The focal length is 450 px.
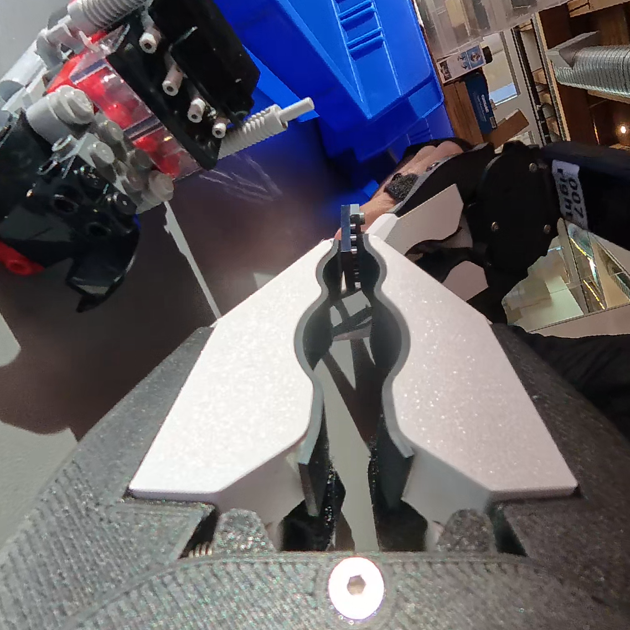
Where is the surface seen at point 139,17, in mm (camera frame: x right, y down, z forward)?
(-40, -68, 102)

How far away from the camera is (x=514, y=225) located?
253 mm

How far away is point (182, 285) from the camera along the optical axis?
6.34 inches

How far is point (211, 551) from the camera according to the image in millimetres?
64

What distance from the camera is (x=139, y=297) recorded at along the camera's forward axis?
5.58 inches

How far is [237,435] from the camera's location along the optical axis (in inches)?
2.95

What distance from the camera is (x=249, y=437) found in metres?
0.07

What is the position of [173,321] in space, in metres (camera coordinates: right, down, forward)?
(-0.046, 0.001, 0.152)

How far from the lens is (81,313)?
123mm

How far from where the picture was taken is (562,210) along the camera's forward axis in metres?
0.26

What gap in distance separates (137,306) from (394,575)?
0.368 feet

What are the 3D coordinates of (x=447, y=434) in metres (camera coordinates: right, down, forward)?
(0.022, 0.019, 0.072)

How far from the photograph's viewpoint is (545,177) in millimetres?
251
